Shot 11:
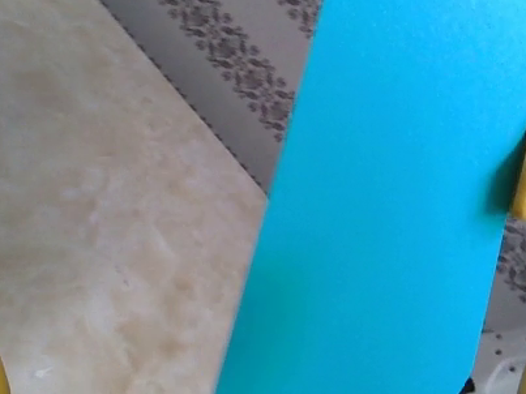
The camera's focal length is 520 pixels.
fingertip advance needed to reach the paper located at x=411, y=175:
6.1 centimetres
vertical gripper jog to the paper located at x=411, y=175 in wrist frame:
up by 1.4 centimetres
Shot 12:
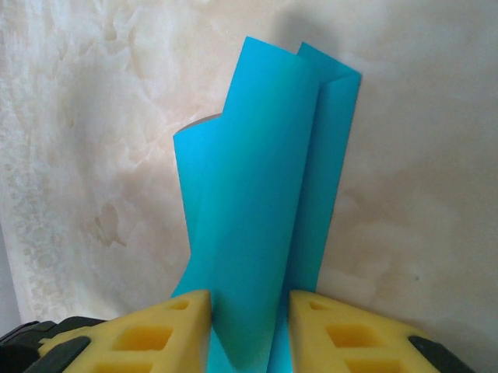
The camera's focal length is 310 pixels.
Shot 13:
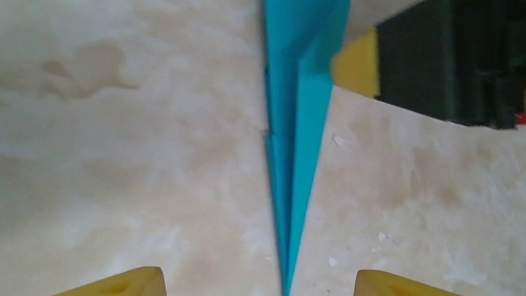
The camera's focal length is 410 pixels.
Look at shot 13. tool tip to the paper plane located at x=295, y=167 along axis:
14.3 centimetres
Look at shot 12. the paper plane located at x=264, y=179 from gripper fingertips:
4.1 centimetres
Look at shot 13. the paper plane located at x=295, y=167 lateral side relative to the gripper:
right
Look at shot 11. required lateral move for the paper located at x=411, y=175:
right
